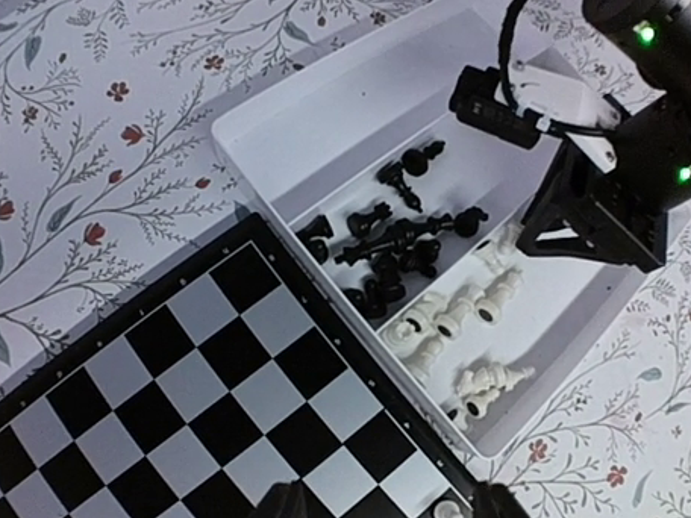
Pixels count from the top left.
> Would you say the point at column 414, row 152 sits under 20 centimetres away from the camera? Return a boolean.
false
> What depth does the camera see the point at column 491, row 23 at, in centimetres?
Its depth is about 40.6 centimetres.
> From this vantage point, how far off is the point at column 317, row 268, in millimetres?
The point at column 317, row 268 sits about 289 millimetres away.
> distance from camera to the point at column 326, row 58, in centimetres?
Depth: 33.5 centimetres.
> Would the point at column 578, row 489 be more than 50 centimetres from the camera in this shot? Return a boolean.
false
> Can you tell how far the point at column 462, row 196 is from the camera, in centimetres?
I'd estimate 35.5 centimetres.
